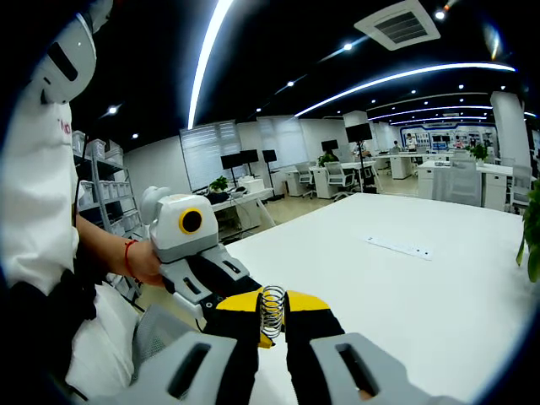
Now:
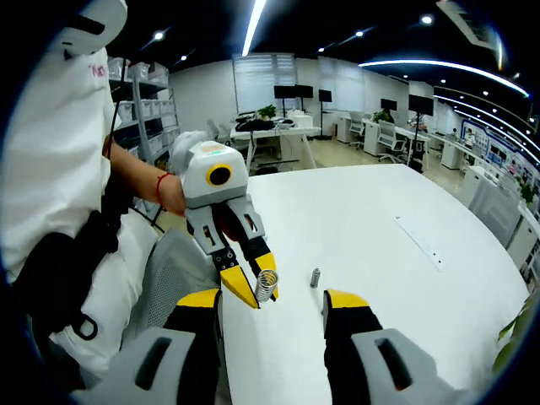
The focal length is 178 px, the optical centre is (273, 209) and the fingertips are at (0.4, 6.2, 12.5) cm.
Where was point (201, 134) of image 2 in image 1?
[167, 189]
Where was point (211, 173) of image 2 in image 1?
[183, 218]
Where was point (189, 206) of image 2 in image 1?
[164, 260]
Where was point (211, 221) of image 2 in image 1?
[190, 273]
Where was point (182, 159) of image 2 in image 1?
[152, 212]
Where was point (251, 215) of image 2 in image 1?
[229, 261]
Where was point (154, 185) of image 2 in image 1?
[122, 253]
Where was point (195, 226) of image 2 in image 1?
[174, 280]
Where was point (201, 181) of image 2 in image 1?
[174, 228]
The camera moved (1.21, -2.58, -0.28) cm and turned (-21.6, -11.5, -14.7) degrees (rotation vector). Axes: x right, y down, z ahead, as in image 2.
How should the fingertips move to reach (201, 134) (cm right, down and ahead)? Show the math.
Match in image 1: (167, 189)
Lens distortion: too large to triangulate
Estimated depth ≈ 18.7 cm
Right of the camera ≈ -8.6 cm
Down from the camera ≈ -8.9 cm
Offset = (right, down, depth) − fingertips = (-8.6, -8.9, 18.7) − (0.4, 6.2, 12.5) = (-9.0, -15.1, 6.2) cm
Would the fingertips close on that exact spot? no
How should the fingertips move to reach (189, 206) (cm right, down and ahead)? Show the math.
Match in image 1: (164, 260)
Lens distortion: too large to triangulate
Estimated depth ≈ 18.8 cm
Right of the camera ≈ -9.6 cm
Down from the camera ≈ -0.3 cm
Offset = (right, down, depth) − fingertips = (-9.6, -0.3, 18.8) − (0.4, 6.2, 12.5) = (-10.0, -6.5, 6.3) cm
Would the fingertips close on that exact spot? no
